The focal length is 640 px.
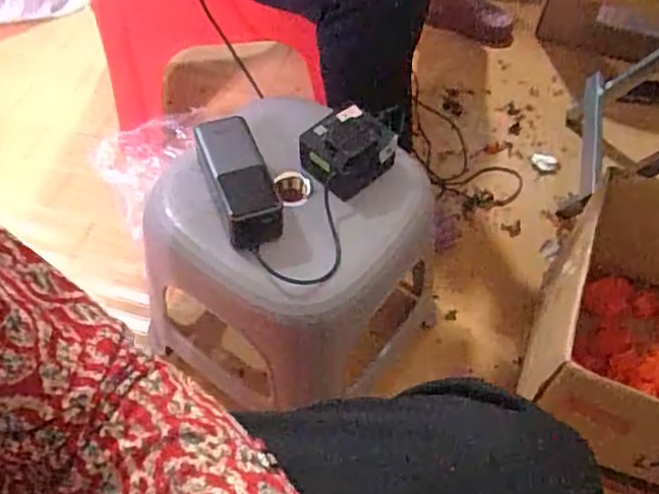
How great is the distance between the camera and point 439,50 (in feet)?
4.235

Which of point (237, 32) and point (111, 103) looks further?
point (111, 103)

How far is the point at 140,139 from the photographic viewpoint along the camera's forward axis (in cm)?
105.6

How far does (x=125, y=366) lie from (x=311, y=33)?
0.660 meters

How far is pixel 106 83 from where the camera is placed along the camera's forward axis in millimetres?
1179

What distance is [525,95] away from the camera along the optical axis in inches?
49.92

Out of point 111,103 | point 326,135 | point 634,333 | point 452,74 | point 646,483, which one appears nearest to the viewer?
point 326,135

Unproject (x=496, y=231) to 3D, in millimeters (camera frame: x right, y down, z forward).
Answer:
(271, -26, 1045)

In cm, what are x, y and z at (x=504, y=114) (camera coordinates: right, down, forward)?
(32.7, -24.8, 120.3)

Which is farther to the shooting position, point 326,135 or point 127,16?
point 127,16

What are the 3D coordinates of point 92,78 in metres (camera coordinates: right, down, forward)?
(-0.443, -0.314, 1.203)

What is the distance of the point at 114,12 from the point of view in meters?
1.062

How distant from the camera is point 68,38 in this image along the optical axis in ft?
4.275

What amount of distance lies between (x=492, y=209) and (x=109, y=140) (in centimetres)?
63.8

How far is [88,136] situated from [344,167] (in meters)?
0.626

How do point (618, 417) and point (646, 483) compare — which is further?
point (646, 483)

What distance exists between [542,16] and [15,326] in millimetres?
1272

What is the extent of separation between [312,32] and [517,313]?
0.489 m

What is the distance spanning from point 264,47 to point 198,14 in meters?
0.275

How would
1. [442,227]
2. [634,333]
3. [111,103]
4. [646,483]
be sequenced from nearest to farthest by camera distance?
1. [646,483]
2. [634,333]
3. [442,227]
4. [111,103]

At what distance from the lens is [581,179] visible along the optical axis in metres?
1.106

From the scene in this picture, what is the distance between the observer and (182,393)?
30.9 centimetres

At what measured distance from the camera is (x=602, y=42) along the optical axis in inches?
51.15
